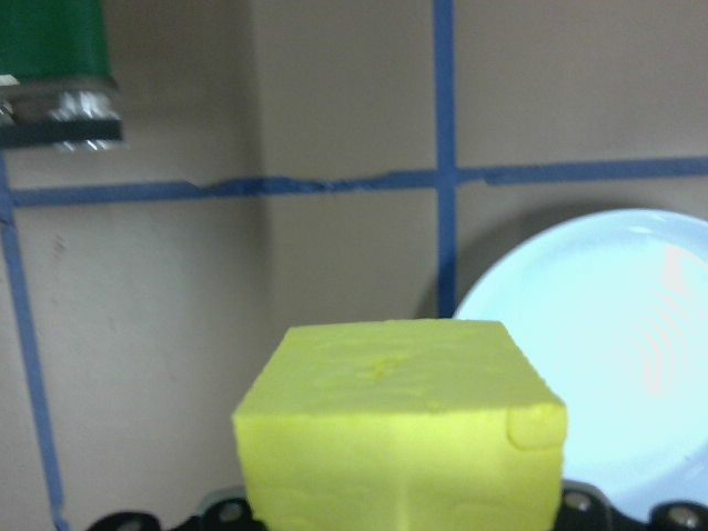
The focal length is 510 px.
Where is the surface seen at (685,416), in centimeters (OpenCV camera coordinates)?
(19.6, 8.9, 30.1)

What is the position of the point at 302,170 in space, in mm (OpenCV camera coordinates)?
(-28, -52, 282)

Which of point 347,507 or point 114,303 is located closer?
point 347,507

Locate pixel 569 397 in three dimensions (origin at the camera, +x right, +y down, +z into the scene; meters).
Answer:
(0.126, 0.077, 0.299)

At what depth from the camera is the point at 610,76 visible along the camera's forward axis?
0.864 feet

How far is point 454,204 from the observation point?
282mm

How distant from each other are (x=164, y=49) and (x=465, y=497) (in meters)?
0.263

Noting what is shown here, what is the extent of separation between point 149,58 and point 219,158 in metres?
0.062

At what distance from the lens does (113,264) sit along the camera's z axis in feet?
0.984

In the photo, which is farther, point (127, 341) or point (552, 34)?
point (127, 341)

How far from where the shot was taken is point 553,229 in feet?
0.901

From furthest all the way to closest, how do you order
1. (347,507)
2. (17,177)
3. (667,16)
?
(17,177)
(667,16)
(347,507)

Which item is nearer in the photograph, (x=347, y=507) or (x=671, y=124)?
(x=347, y=507)

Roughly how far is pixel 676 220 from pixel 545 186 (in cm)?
7.1

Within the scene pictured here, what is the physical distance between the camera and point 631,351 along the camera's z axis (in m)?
0.294

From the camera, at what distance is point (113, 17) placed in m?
0.270

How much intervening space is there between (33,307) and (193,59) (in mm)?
175

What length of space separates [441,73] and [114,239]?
0.669ft

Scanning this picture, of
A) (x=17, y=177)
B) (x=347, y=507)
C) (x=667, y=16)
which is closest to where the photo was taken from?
(x=347, y=507)

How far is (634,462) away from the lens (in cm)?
30.9

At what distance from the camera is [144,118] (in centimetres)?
28.0

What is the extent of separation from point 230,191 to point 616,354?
0.785 ft

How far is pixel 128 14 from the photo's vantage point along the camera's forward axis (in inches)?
10.58
